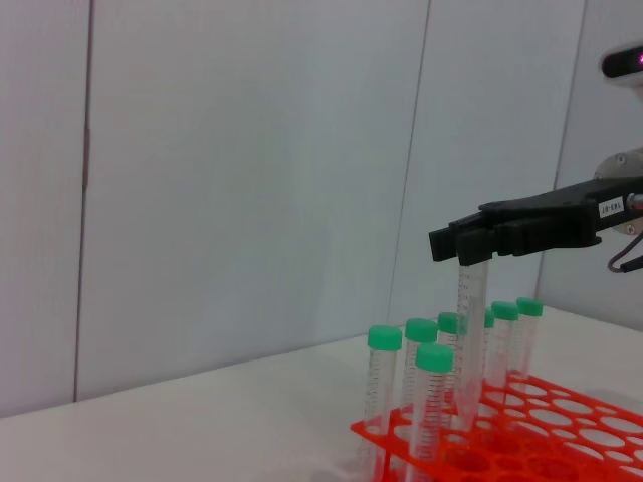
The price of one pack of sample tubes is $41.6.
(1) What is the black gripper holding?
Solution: It is holding a clear plastic tube.
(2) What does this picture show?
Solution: A black robotic gripper holds a clear tube over a red rack of green-capped tubes on a white table, with pale wall panels behind.
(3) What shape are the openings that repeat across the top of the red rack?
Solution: Round
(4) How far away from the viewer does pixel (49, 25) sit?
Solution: Estimated at 43.6 centimetres.
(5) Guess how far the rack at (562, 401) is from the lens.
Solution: The rack at (562, 401) sits about 49.8 centimetres away.
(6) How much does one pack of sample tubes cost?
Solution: One pack of sample tubes costs $41.6.
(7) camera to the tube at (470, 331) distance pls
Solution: Somewhere near 38.9 centimetres.
